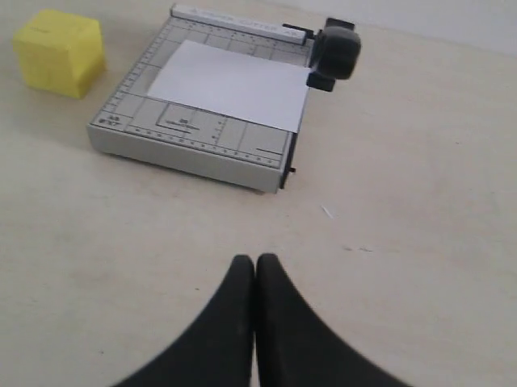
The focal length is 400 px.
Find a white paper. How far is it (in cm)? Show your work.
Pixel: (231, 85)
Opposite edges: (162, 67), (304, 100)
Span in pixels = sqrt((304 - 162)**2 + (100 - 67)**2) = 146 px
Physical span ~ 15.1 cm
Distance from the camera = focal length * physical span / span in pixels = 400 * 15.1 / 146 = 41.4 cm
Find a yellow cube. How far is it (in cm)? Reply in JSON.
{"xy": [60, 52], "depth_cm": 38.9}
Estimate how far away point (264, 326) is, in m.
0.088
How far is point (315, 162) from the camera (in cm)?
40.4
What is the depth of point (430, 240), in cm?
35.6
